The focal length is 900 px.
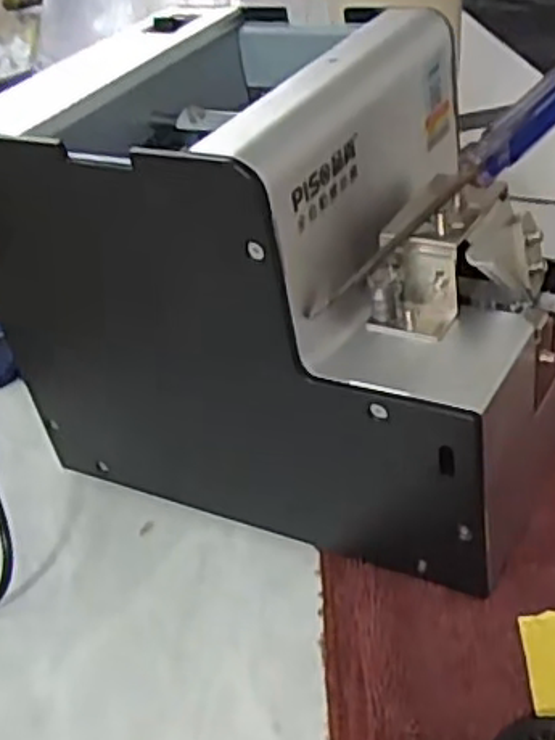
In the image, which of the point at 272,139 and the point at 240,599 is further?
the point at 240,599

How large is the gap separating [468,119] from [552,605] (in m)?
0.404

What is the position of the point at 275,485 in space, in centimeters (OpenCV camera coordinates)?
(0.0, 3.9, 30.1)

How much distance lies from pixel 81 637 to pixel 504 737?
148 mm

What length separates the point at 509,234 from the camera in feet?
0.951

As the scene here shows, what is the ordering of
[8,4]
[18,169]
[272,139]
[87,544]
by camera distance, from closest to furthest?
[272,139] < [18,169] < [87,544] < [8,4]

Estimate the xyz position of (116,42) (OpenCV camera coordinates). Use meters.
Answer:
(-0.057, -0.117, 0.336)

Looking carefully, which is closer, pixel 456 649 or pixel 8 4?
pixel 456 649

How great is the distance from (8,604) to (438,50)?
24.2cm

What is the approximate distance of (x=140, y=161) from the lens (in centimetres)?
24.8

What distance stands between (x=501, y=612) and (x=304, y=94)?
166mm

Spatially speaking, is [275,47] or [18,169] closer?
[18,169]

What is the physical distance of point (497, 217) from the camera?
290mm

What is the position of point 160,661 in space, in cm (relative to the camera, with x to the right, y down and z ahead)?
(-3.9, 9.6, 29.3)

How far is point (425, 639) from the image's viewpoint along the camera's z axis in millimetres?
267

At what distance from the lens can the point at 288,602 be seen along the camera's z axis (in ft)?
0.982

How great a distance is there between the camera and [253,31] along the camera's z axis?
34.4cm

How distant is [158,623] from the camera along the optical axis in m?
0.305

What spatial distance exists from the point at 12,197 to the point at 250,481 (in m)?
0.117

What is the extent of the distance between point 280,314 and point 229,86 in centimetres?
13.1

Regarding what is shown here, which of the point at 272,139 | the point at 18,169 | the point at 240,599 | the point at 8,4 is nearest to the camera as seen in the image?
the point at 272,139

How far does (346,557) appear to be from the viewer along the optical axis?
11.93 inches

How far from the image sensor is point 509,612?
0.891 ft
